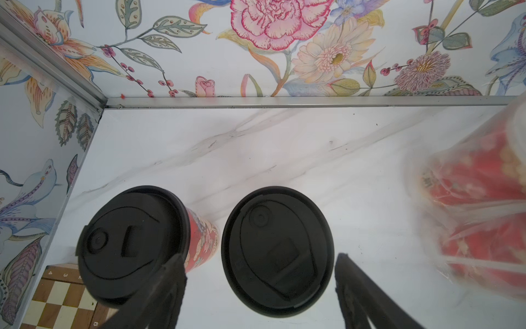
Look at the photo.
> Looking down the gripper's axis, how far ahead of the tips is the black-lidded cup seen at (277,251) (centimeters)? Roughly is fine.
3 cm
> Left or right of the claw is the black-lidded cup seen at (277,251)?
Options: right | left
right
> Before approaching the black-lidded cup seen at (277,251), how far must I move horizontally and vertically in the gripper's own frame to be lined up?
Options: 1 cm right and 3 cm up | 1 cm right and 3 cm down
1 cm right and 3 cm down
